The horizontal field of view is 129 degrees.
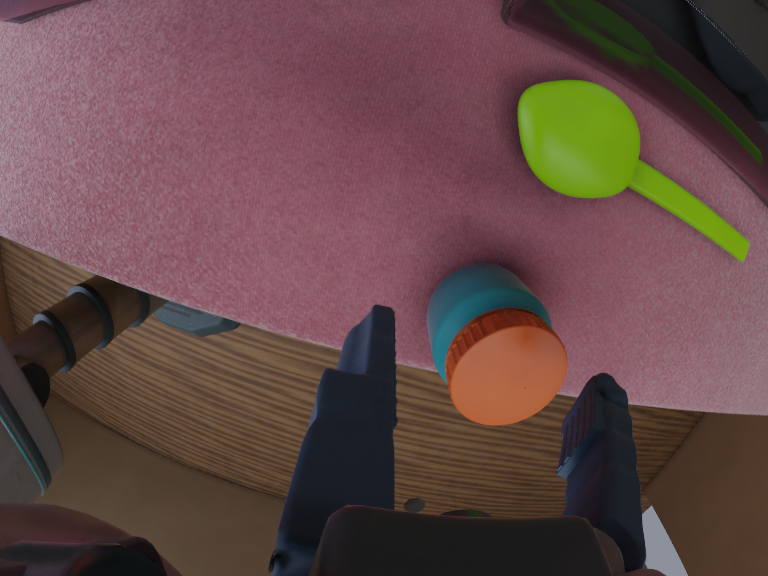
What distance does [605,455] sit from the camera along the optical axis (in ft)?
0.280

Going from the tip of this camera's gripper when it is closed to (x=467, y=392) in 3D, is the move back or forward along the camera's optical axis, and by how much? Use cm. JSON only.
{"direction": "forward", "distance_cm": 3.3}

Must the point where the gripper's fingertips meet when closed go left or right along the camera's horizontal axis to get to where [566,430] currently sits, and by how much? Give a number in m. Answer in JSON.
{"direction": "right", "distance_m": 0.080}

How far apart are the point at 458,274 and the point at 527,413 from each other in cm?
10.6

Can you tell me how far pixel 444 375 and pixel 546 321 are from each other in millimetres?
75

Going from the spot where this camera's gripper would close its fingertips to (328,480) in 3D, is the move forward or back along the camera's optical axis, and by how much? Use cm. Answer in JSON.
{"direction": "back", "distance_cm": 9.2}

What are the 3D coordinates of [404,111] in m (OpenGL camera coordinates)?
(0.014, 0.120, -0.211)

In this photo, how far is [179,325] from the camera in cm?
92.5

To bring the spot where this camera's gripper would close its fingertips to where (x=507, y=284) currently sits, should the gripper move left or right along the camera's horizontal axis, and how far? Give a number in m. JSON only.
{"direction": "right", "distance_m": 0.076}

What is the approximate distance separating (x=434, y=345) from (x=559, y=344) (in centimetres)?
7.8

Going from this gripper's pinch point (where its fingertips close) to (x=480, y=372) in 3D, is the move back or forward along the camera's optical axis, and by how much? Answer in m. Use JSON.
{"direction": "forward", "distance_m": 0.028}

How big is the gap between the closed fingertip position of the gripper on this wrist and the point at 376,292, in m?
0.113

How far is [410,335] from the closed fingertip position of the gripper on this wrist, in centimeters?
12.7

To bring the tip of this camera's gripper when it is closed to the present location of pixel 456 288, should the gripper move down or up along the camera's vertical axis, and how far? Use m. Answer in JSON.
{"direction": "up", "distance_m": 0.023}

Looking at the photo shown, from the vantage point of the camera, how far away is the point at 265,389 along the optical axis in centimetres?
124.5

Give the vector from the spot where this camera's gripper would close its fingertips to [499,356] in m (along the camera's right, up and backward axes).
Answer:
(0.060, -0.013, -0.024)

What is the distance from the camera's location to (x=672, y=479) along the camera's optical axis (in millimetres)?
1353

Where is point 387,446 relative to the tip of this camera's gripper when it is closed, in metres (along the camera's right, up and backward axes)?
(-0.001, -0.011, 0.080)

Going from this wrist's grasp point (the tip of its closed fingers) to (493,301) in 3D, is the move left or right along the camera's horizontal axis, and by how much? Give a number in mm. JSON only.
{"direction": "right", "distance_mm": 63}

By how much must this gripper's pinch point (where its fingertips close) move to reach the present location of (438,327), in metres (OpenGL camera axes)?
(0.033, -0.001, -0.062)
